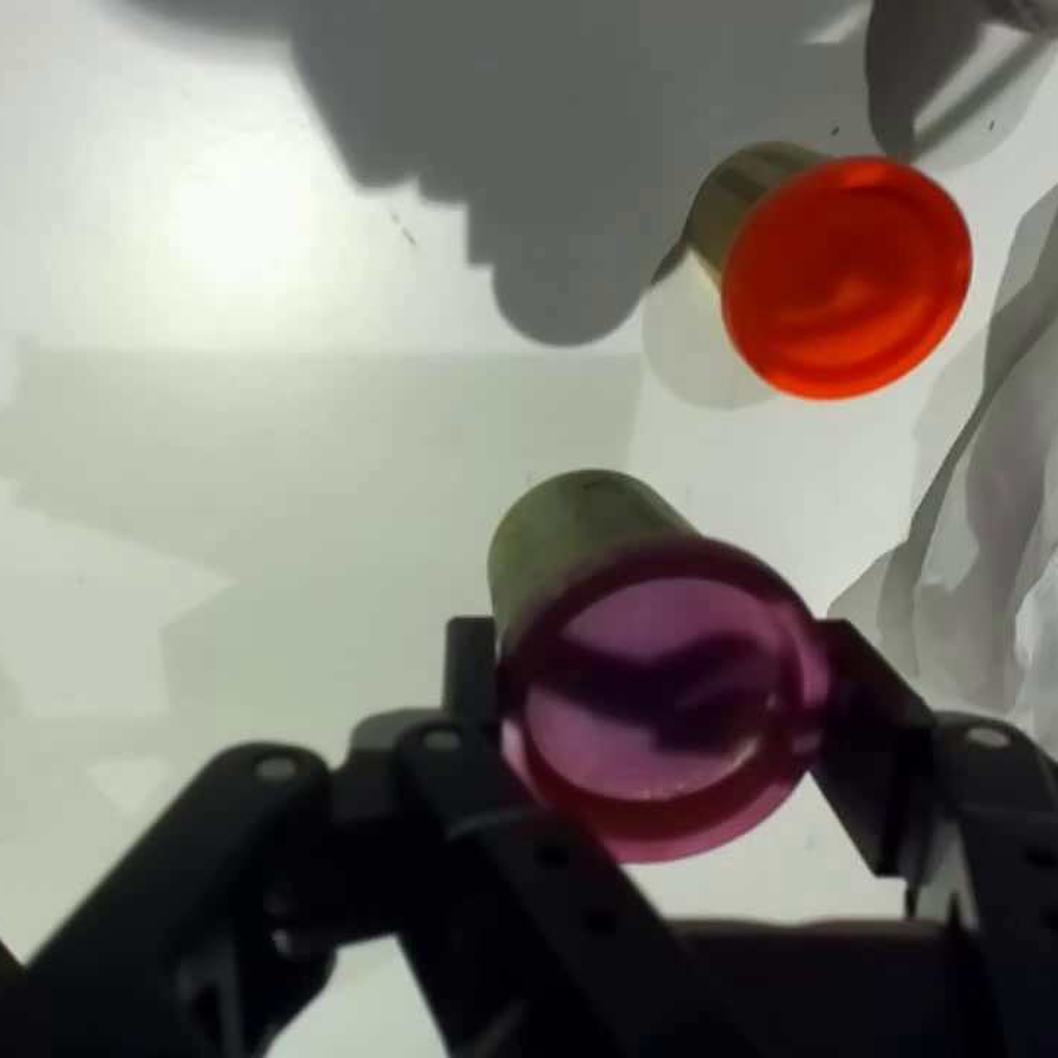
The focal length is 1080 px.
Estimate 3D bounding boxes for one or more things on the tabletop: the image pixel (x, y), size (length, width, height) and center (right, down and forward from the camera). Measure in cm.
- orange cup: [836, 278]; [4.9, 4.8, 5.5]; [6.2, -6.5, 25.2] cm

